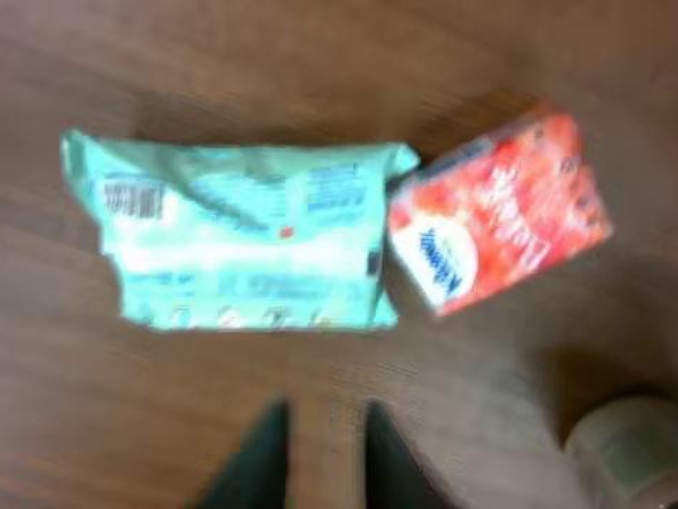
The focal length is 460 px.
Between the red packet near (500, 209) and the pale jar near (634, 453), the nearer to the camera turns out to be the red packet.
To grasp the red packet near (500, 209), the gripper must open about 3 inches.
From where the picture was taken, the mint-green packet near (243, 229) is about 6 inches away.
